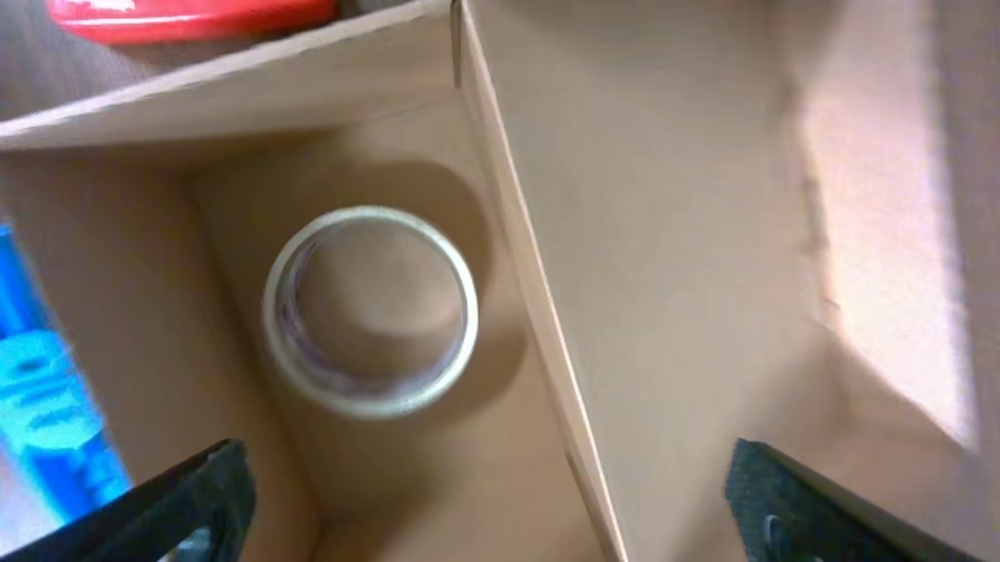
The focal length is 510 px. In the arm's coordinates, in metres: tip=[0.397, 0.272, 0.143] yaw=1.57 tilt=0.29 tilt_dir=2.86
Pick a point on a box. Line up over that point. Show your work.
Box: pixel (619, 141)
Where the gripper would land: (473, 314)
Error right in the image ≈ 0.044 m
Error up in the image ≈ 0.068 m
Image right, in the arm's axes = (cos(yaw), sin(yaw)) = (cos(1.57), sin(1.57)) = (0.001, 1.000)
Image up, in the arm's axes = (-sin(yaw), cos(yaw)) = (-1.000, 0.001)
Move = error right * image right + error up * image up = 0.044 * (0.001, 1.000) + 0.068 * (-1.000, 0.001) = (-0.068, 0.044) m
Goal = tip + move = (0.397, 0.272) + (-0.068, 0.044) = (0.329, 0.316) m
Length of the move = sqrt((-0.068)^2 + 0.044^2) = 0.081 m
Lined up already (within 0.02 m)? 0.081 >= 0.02, so no
